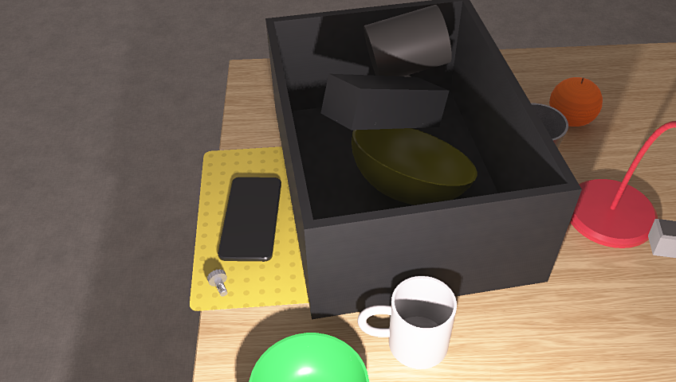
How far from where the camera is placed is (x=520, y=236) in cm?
75.0

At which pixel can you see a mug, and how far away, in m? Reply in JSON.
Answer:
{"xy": [419, 311], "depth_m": 0.786}

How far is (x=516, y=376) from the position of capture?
0.74 m

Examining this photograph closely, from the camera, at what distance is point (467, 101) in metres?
1.01

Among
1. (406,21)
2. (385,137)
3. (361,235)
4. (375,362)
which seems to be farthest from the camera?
(385,137)

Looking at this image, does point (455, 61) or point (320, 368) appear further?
point (455, 61)

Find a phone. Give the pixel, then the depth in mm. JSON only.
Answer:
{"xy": [250, 220], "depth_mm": 898}

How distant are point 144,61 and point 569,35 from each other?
5.300 feet

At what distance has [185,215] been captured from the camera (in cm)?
193.8

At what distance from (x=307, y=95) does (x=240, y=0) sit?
185.6 centimetres

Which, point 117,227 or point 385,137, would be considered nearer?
point 385,137

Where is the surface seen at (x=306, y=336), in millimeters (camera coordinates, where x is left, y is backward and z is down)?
(35, -727, 160)

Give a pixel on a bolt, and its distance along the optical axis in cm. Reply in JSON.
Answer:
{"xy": [218, 281], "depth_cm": 81.9}

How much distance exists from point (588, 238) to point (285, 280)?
401mm

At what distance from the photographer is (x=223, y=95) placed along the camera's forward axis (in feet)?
7.60

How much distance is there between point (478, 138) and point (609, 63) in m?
0.34

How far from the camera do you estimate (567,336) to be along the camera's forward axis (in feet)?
2.55

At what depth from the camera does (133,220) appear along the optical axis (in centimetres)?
192.7

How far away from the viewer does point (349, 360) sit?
0.72m

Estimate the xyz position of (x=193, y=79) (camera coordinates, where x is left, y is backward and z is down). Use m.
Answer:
(0.522, -2.383, -0.401)
